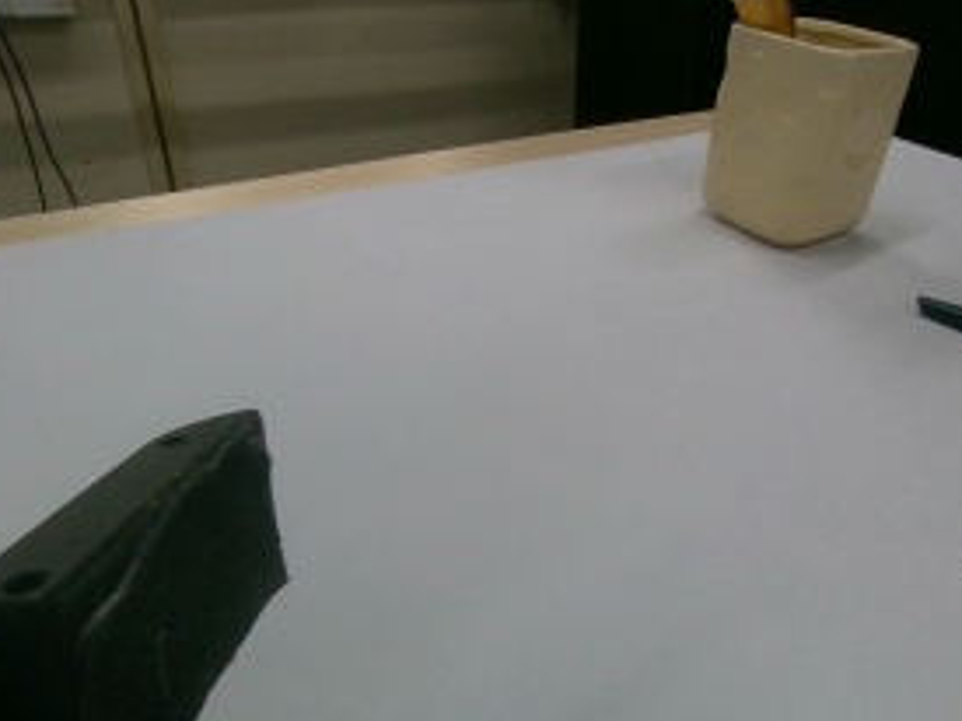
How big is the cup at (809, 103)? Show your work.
Real size ≈ 13.7 cm
Edge pixels: (777, 244), (828, 22)
Size in pixels = sqrt((828 - 777)^2 + (244 - 22)^2) = 228 px
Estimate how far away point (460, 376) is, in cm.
30.8
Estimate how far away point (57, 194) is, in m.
1.289
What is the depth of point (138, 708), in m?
0.066
